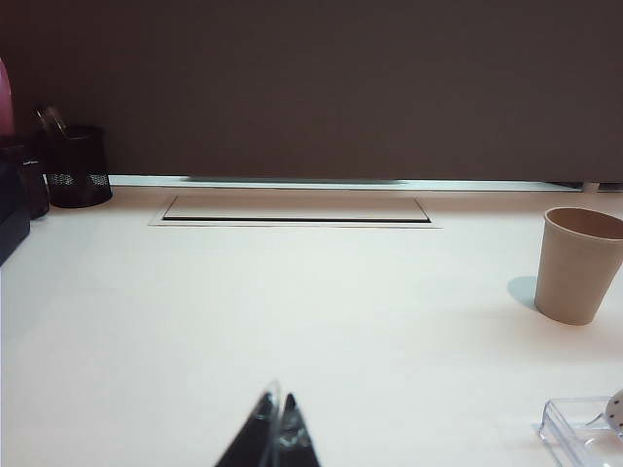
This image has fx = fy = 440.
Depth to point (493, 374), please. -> That's 13.6 inches.
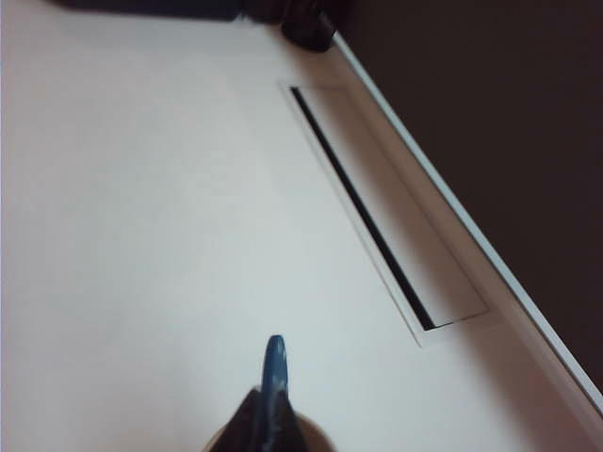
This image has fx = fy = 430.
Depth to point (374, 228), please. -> That's 18.2 inches.
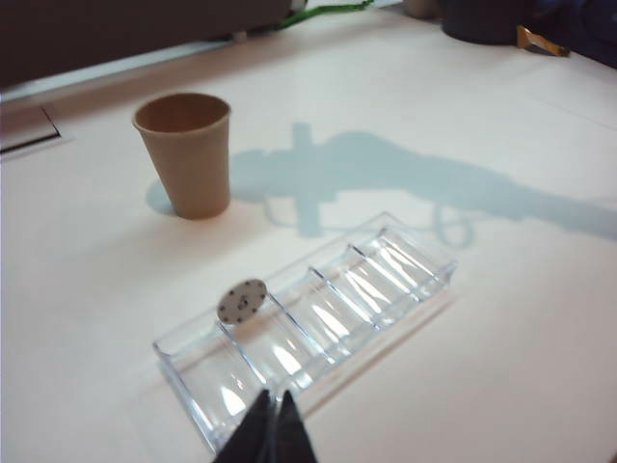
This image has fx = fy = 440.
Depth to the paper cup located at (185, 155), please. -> That's 13.3 inches.
